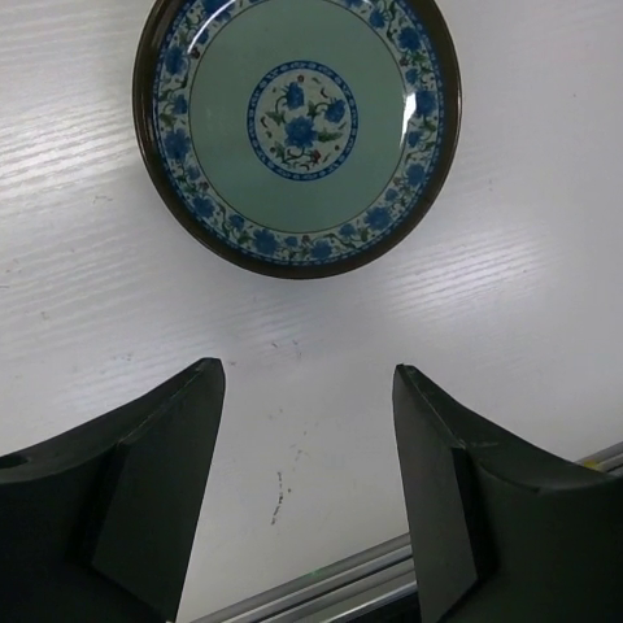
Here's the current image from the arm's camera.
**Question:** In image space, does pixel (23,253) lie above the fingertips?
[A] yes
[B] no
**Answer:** [A]

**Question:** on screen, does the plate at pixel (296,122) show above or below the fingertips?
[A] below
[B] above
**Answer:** [B]

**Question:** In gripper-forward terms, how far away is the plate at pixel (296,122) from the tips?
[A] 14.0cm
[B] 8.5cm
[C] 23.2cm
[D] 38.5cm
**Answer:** [A]

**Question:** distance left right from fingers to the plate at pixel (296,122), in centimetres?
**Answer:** Left by 0.8cm

